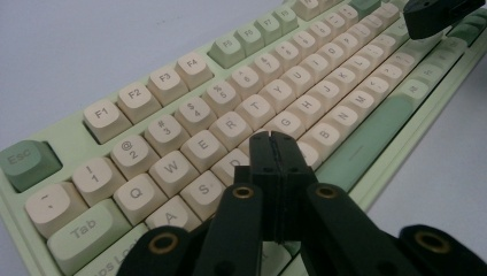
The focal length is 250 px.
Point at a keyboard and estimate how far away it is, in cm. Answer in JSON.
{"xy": [318, 74], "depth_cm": 16.2}
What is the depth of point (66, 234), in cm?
9.9
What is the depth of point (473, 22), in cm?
20.7
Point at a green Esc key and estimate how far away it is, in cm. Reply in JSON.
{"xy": [29, 162], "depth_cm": 10.9}
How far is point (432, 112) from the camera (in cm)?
15.8
